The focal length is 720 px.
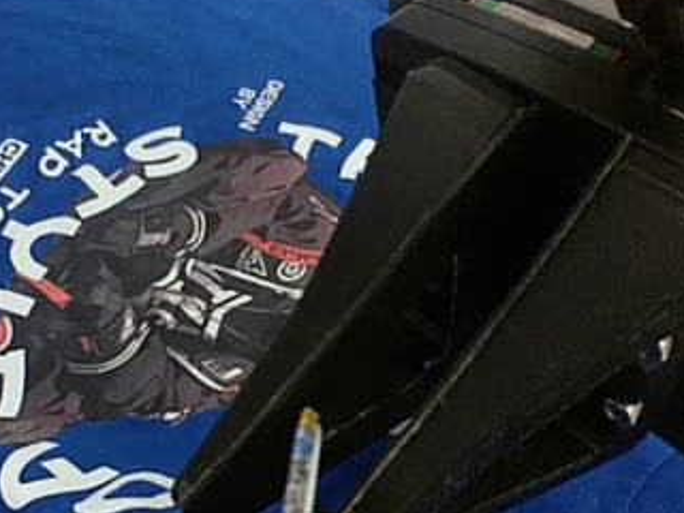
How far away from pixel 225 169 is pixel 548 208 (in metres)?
0.199

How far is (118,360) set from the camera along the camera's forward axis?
231 millimetres

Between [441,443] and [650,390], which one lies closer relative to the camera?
[441,443]

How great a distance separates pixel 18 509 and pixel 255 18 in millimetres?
273

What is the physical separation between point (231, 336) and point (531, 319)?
6.39 inches

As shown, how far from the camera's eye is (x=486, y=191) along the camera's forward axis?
0.108 m

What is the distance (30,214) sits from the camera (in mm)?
267

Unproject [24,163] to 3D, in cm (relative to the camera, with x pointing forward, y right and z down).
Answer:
(28.4, -13.4, -4.1)

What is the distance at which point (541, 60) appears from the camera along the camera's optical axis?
11.4 centimetres

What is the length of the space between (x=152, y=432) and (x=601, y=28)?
0.164 metres

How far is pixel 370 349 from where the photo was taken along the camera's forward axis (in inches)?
4.19

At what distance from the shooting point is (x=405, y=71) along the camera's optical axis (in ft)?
0.419

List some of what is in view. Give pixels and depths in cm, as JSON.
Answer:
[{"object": "brooch", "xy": [296, 511], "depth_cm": 8.2}]

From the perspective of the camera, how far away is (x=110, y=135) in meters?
0.299

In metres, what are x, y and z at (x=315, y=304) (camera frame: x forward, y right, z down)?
(0.103, -0.004, 0.007)

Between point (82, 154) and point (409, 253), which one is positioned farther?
point (82, 154)

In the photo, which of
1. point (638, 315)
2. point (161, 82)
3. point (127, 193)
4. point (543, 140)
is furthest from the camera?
point (161, 82)

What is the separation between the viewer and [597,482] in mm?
221
